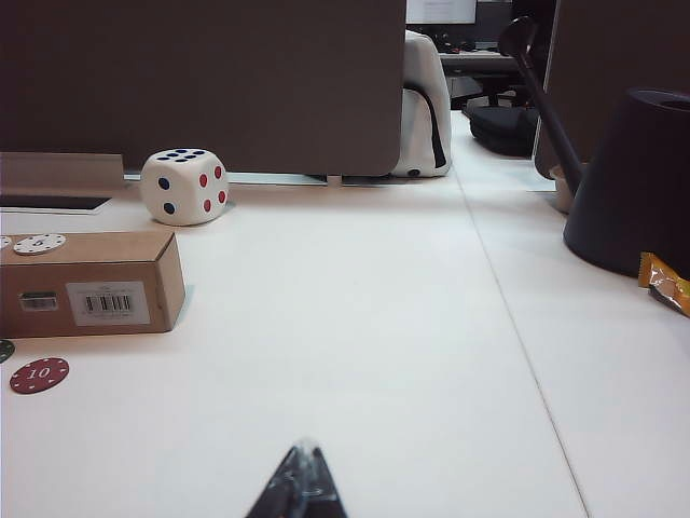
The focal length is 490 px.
By how much does the camera's distance to the large die at (185, 186) exceed its distance to the white chip at (40, 245)? Answer in a sentence.
The distance from the camera to the large die at (185, 186) minus the distance to the white chip at (40, 245) comes out to 188 millimeters.
Depth of the dark container at (637, 183) from the viewer? Answer in a sentence.
In camera coordinates, the dark container at (637, 183) has a depth of 481 millimeters.
Which is the more distant of the box at (86, 280) and the point at (550, 205)? Answer in a sentence.
Of the box at (86, 280) and the point at (550, 205), the one with the larger depth is the point at (550, 205).
Estimate the camera's range to the point at (386, 16). Answer in a sentence.
From the lens, the point at (386, 16) is about 656 millimeters away.
What's the 3D distance the dark container at (637, 183) to the white chip at (40, 245)? Answer in a sentence.
Taking depth into account, the dark container at (637, 183) and the white chip at (40, 245) are 546 millimeters apart.
